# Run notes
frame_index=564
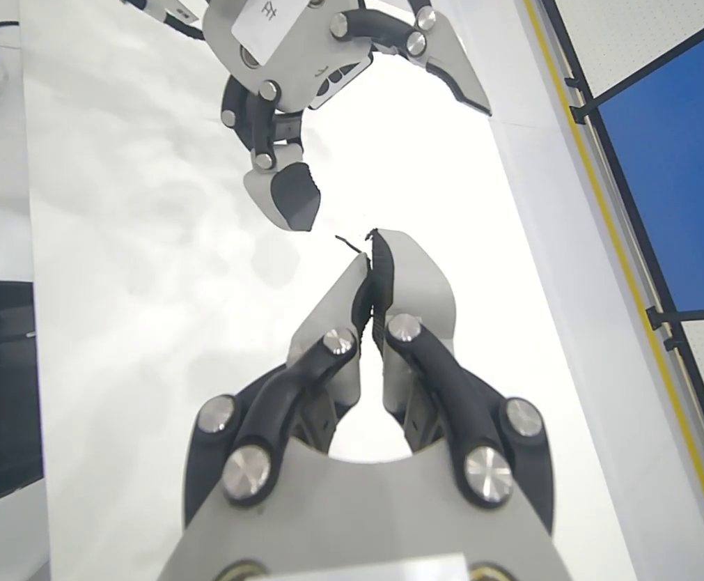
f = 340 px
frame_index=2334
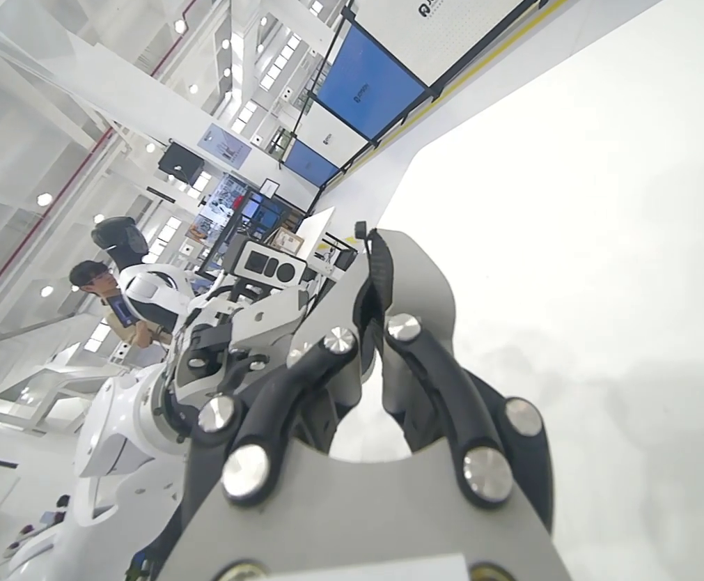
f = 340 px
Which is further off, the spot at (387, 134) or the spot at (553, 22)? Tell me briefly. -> The spot at (387, 134) sits farther back.
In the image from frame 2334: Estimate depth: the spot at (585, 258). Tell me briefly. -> It's about 0.22 m away.
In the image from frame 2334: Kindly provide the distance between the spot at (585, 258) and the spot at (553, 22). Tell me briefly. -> Roughly 2.17 m.
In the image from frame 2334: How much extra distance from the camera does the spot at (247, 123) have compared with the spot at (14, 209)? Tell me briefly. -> That's about 0.98 m.
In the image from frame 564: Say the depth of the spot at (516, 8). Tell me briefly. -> Roughly 1.78 m from the viewpoint.
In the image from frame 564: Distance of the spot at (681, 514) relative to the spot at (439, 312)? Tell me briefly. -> 2.52 m
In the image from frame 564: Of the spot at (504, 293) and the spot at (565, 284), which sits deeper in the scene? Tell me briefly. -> The spot at (565, 284) is more distant.
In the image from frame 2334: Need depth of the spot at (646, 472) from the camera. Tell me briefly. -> It's roughly 0.15 m from the lens.
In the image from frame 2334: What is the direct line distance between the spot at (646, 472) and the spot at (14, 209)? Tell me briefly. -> About 6.66 m, straight-line.
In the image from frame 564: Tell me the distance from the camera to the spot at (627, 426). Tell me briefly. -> It's roughly 1.56 m from the lens.
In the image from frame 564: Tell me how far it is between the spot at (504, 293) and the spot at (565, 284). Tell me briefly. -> Roughly 1.43 m in a straight line.
